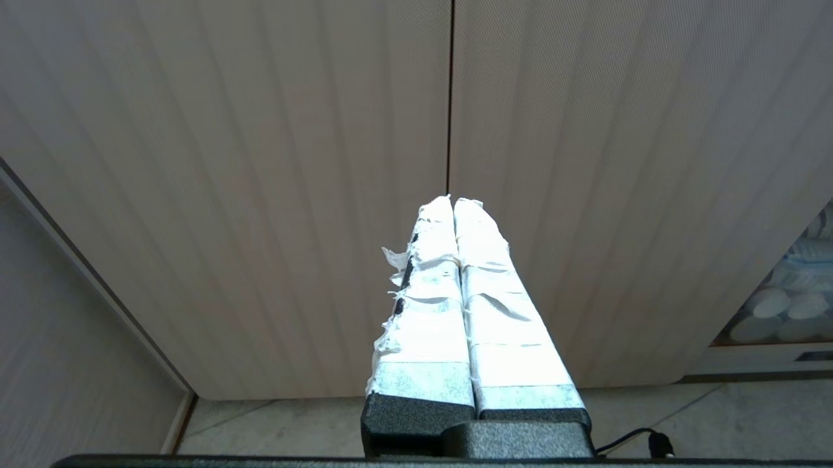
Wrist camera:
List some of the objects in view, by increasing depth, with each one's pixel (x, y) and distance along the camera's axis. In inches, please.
- white plastic cup: [770, 302]; 26.8 in
- white plastic cup: [804, 305]; 27.0 in
- white plastic cup: [791, 331]; 28.6 in
- white plastic cup: [751, 329]; 28.7 in

